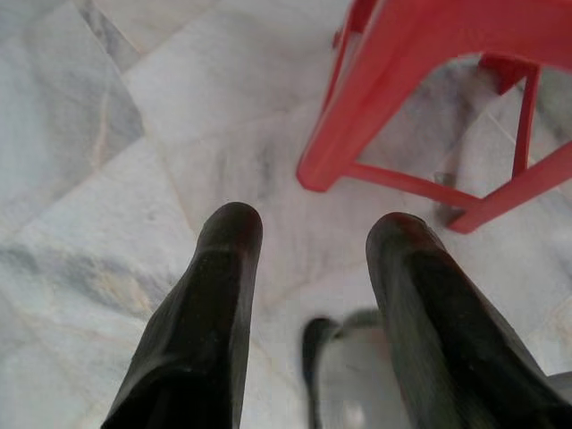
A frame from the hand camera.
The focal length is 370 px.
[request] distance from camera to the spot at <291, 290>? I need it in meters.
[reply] Roughly 0.623 m.
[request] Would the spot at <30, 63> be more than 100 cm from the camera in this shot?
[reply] No.
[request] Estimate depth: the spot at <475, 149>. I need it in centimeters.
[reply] Roughly 69.3 cm.
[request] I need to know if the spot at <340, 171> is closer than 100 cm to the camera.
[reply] Yes.
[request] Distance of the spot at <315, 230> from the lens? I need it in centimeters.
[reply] Roughly 64.5 cm.
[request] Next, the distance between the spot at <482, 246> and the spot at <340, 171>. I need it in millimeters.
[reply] Roughly 322 mm.
